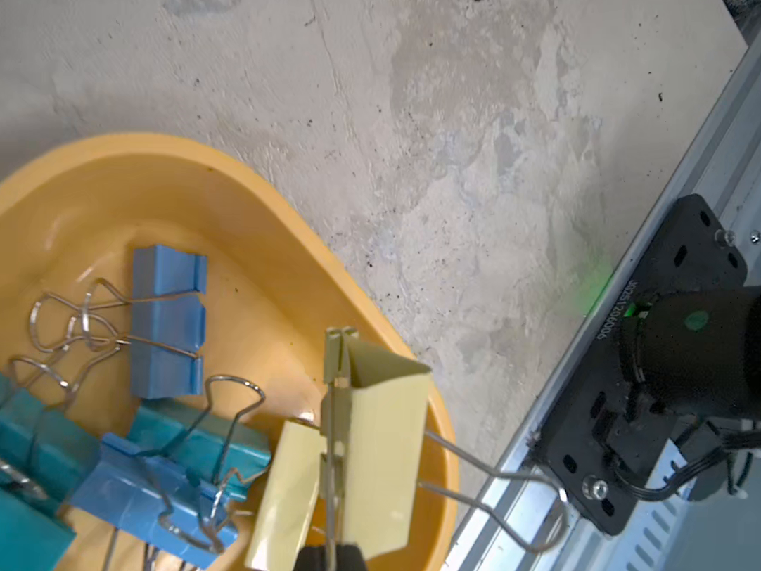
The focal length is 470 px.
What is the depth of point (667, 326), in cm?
25.3
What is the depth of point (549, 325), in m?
0.264
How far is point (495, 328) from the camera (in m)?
0.250
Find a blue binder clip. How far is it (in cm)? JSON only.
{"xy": [141, 493], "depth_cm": 14.6}
